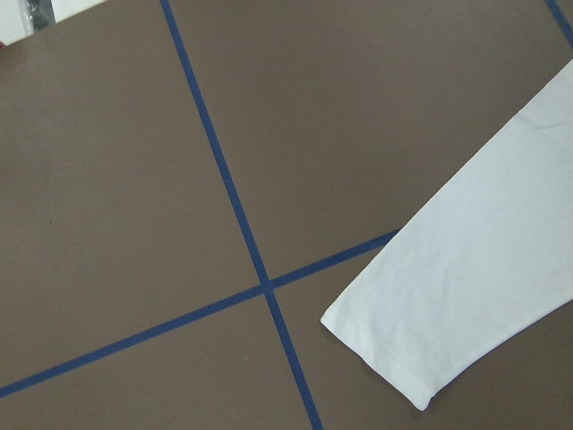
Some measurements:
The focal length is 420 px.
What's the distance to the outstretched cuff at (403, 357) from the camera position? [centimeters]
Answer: 41.6 cm
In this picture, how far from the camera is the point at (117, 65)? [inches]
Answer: 20.5 in
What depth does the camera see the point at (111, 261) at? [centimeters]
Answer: 46.9 cm
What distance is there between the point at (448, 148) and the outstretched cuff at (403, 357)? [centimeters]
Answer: 22.7 cm
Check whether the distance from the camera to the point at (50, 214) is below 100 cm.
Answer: yes
